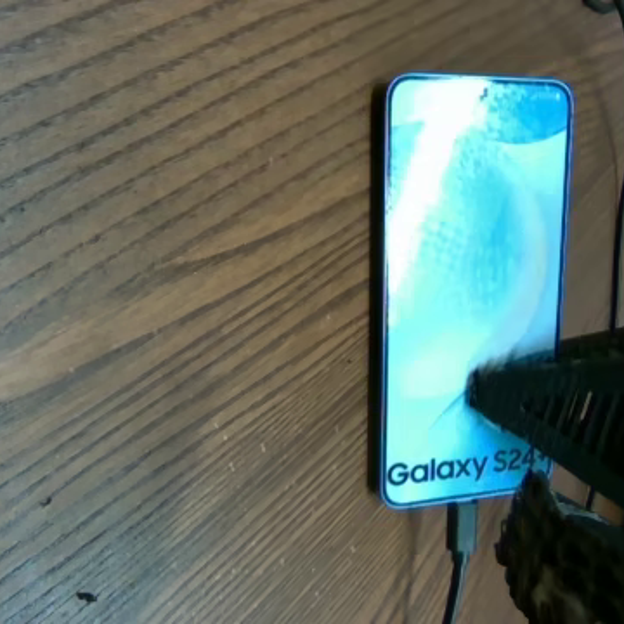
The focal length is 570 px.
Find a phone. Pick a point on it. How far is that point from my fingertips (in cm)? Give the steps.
Where the fingertips would meet: pixel (243, 513), depth: about 9.5 cm
Phone: pixel (477, 149), depth: about 20.2 cm
Ahead = object depth - fingertip depth = 20.2 - 9.5 = 10.7 cm
Right of the fingertips: about 8.3 cm
Down from the fingertips: about -9.3 cm
Straight-line distance = sqrt(ahead^2 + right^2 + down^2) = sqrt(10.7^2 + 8.3^2 + (-9.3)^2) = 16.4 cm
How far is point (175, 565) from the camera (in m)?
0.160
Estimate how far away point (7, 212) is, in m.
0.121
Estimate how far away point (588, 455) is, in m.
0.201
